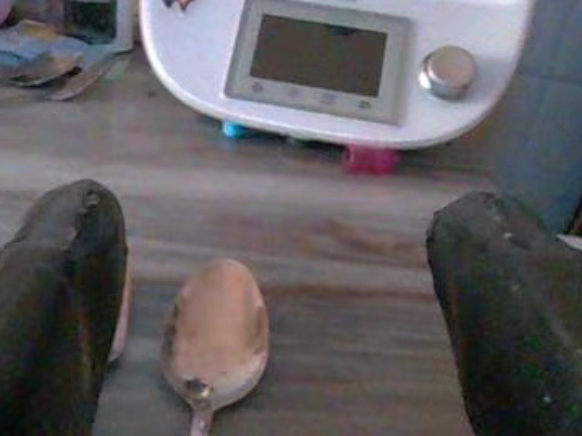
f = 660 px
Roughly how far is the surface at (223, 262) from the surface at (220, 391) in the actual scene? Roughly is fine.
About 3 inches.
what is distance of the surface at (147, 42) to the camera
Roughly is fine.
About 18 inches.
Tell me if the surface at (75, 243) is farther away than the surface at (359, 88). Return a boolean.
False
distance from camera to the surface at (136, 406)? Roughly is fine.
About 9 inches.
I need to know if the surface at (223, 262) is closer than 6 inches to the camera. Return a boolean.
False
